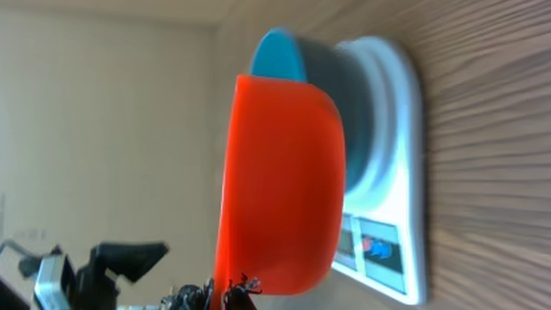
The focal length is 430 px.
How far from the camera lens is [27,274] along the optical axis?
411 mm

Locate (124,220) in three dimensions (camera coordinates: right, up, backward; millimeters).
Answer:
(-392, -169, -1084)

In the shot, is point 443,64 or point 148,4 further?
point 148,4

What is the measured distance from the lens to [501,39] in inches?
11.19

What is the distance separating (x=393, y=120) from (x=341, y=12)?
197mm

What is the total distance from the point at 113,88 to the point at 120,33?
0.439ft

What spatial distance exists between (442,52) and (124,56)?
0.868 meters

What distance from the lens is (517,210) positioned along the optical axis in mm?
273

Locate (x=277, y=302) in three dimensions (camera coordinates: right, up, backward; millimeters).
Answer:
(1, -227, -672)

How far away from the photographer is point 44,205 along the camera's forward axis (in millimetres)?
1005

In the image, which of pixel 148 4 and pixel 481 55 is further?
pixel 148 4

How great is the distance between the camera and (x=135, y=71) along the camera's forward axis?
3.422ft

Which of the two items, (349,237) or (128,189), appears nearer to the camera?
(349,237)

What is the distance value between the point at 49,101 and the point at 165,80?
28.5 centimetres

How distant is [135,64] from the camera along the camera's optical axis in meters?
1.040

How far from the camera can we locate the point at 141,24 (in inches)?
40.60

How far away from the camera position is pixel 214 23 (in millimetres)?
1051

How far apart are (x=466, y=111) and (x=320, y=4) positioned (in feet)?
0.929

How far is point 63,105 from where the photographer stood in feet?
3.250

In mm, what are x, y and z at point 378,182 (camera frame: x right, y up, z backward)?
(82, -22, -362)

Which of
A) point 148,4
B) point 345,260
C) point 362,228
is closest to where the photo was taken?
point 362,228

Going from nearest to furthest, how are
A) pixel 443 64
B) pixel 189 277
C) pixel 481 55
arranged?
1. pixel 481 55
2. pixel 443 64
3. pixel 189 277

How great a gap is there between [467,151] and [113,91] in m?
0.908
